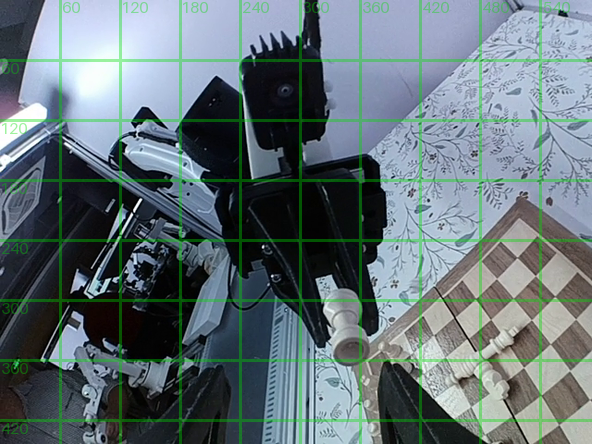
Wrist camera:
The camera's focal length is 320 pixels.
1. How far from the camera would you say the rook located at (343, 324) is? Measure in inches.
Estimated at 4.3 inches.
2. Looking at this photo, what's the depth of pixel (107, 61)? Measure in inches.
Maybe 24.0 inches.
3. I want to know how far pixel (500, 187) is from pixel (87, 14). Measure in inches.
~35.7 inches
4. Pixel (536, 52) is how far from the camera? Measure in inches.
Estimated at 14.8 inches.
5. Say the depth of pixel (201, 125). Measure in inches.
Maybe 8.5 inches.
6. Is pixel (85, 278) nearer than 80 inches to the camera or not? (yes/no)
No
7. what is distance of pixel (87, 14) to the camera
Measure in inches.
Approximately 20.8 inches.
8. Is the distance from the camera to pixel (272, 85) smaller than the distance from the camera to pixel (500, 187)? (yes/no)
Yes
